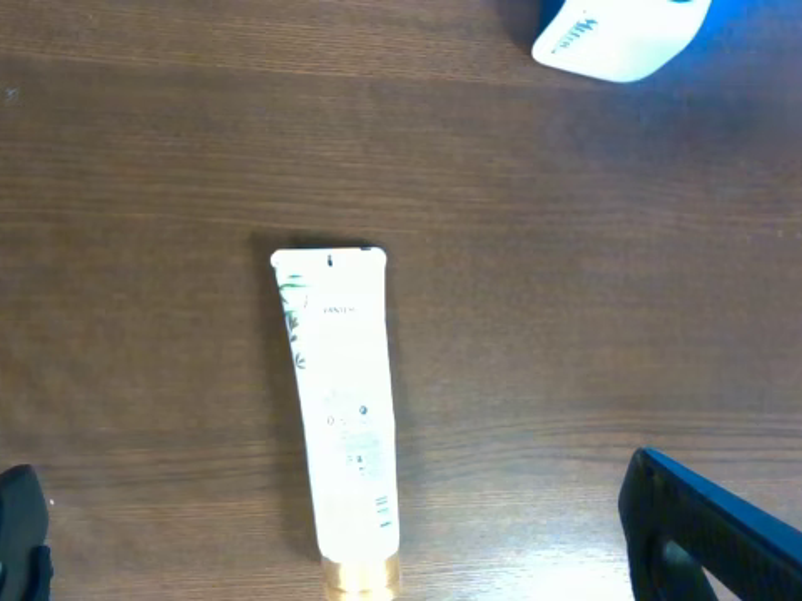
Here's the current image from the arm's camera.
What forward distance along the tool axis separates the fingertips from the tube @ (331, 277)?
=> Roughly 24.1 centimeters.
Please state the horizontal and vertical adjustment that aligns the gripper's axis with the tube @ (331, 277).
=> Right: 0.7 centimeters and down: 6.5 centimeters.
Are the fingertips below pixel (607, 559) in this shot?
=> No.
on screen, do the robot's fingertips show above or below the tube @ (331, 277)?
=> Below.
